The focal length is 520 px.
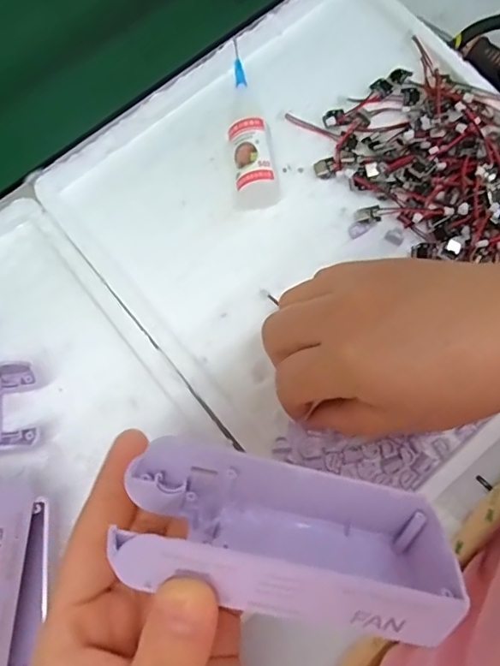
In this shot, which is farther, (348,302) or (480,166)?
(480,166)

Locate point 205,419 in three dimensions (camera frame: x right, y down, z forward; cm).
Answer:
(-2.3, 4.5, 27.2)

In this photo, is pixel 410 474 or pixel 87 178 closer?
pixel 410 474

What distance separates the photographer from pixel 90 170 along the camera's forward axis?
0.305 metres

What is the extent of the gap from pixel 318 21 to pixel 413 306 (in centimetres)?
22.6

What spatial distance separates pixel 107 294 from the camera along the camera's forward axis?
28.5cm

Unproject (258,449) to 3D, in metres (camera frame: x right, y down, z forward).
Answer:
(0.004, 0.061, 0.271)

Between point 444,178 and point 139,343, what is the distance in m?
0.199

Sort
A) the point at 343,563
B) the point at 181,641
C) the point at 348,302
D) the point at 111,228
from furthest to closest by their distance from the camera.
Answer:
the point at 111,228 > the point at 348,302 > the point at 343,563 > the point at 181,641

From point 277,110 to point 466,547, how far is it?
27.0cm

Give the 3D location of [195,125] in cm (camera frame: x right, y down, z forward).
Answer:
(-3.3, -12.5, 31.5)

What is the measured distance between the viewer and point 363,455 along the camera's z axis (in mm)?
273

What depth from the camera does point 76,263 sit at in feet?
0.950

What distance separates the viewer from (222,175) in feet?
1.018

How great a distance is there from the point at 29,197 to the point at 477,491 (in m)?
0.299

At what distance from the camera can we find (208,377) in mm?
277

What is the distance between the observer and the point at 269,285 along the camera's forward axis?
0.296 meters

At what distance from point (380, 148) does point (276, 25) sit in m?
0.105

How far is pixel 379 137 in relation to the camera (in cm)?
30.8

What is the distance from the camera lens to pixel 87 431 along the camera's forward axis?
275 mm

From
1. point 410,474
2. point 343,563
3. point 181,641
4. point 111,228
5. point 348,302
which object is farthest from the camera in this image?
point 111,228

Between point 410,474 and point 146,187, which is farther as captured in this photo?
point 146,187

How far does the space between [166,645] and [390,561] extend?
0.297 feet
